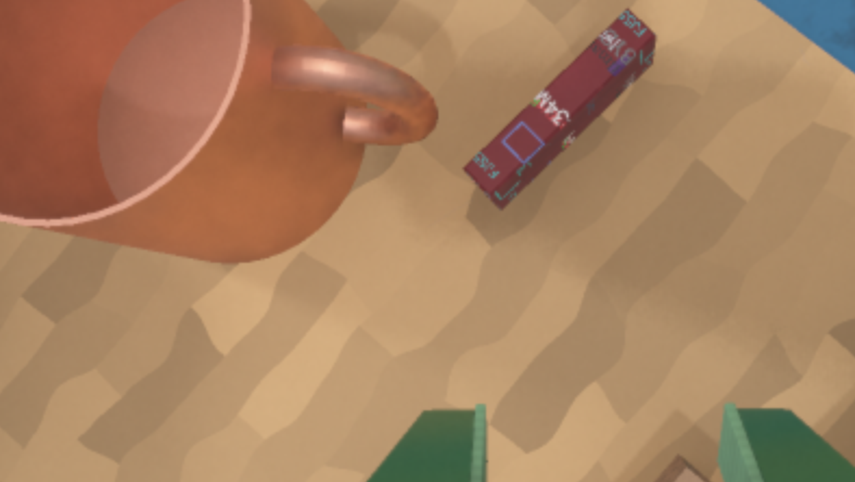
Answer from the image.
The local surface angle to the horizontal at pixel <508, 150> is 0 degrees.
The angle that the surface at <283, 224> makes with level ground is 90 degrees.
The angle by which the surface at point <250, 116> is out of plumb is 0 degrees.
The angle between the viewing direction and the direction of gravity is 13 degrees.
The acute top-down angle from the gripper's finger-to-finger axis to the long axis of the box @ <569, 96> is 43 degrees.
